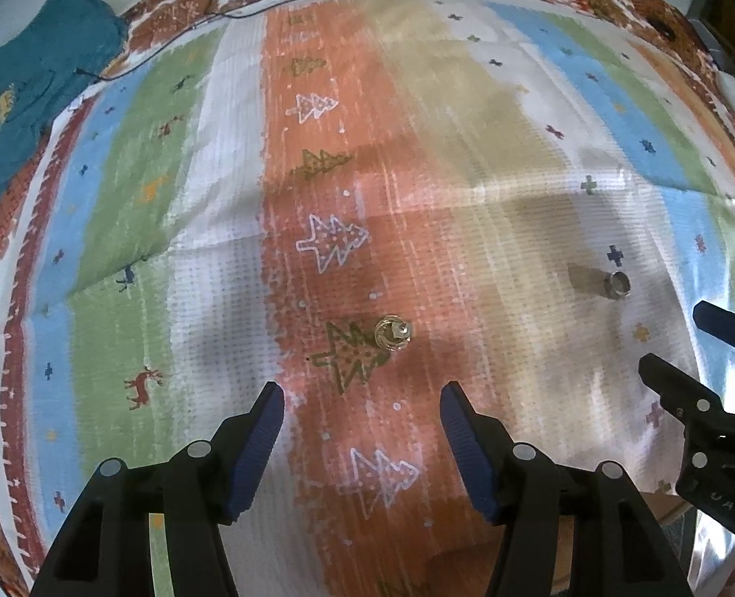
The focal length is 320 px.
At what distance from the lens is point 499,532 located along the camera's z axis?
130 mm

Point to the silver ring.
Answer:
(617, 283)

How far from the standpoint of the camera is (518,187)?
191 millimetres

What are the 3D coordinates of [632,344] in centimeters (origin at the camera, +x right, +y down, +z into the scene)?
(17.3, 2.8, 15.6)

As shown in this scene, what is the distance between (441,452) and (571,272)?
0.135m

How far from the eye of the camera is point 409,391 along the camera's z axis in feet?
0.519

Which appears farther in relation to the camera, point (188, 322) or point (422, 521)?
point (188, 322)

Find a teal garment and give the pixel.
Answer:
(42, 85)

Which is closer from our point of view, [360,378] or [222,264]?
[360,378]

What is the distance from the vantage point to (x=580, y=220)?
18.3 cm

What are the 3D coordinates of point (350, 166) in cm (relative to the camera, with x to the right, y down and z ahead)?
(-1.1, -8.9, 20.3)

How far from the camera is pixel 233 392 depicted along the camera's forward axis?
0.517 feet

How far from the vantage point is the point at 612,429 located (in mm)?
142

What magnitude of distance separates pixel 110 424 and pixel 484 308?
252 mm

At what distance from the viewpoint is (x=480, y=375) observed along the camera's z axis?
0.524ft

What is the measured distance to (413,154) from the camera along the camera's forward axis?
0.668ft

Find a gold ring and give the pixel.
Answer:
[393,333]

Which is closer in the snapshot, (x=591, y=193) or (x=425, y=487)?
(x=425, y=487)

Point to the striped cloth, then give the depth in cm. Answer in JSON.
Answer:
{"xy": [230, 173], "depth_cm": 20.7}

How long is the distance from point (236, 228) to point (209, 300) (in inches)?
1.91

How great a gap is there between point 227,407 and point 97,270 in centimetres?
16.6
